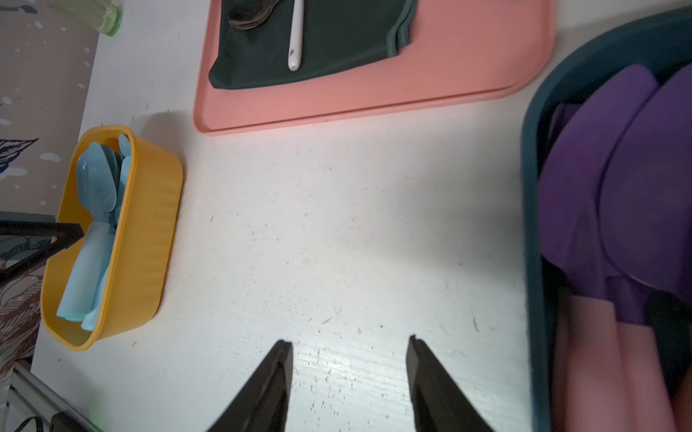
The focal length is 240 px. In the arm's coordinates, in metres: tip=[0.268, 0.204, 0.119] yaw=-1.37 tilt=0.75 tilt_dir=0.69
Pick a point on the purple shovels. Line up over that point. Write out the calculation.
Purple shovels: at (617, 168)
Going straight down, the gripper lands at: (403, 305)
Offset right in the image ≈ 0.123 m
Offset up in the image ≈ 0.080 m
Image right, in the arm's axes = (cos(yaw), sin(yaw)) = (cos(-1.37), sin(-1.37)) = (0.199, -0.980)
Image up, in the arm's axes = (-sin(yaw), cos(yaw)) = (0.980, 0.199)
Move = offset right × image right + offset up × image up = 0.123 × (0.199, -0.980) + 0.080 × (0.980, 0.199) = (0.103, -0.105) m
New position = tip + move = (0.268, 0.204) + (0.103, -0.105) = (0.371, 0.099) m
Length of the move = √(0.103² + (-0.105)²) = 0.147 m
Lined up already (within 0.02 m)? 0.147 ≥ 0.02, so no
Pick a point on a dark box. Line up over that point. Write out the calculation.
Dark box: at (532, 187)
Going straight down, the gripper lands at: (403, 305)
Offset right in the image ≈ 0.076 m
Offset up in the image ≈ 0.065 m
Image right, in the arm's axes = (cos(yaw), sin(yaw)) = (cos(-1.37), sin(-1.37)) = (0.199, -0.980)
Image up, in the arm's axes = (-sin(yaw), cos(yaw)) = (0.980, 0.199)
Move = offset right × image right + offset up × image up = 0.076 × (0.199, -0.980) + 0.065 × (0.980, 0.199) = (0.079, -0.062) m
New position = tip + move = (0.268, 0.204) + (0.079, -0.062) = (0.347, 0.142) m
Length of the move = √(0.079² + (-0.062)²) = 0.100 m
Lined up already (within 0.02 m)? 0.100 ≥ 0.02, so no
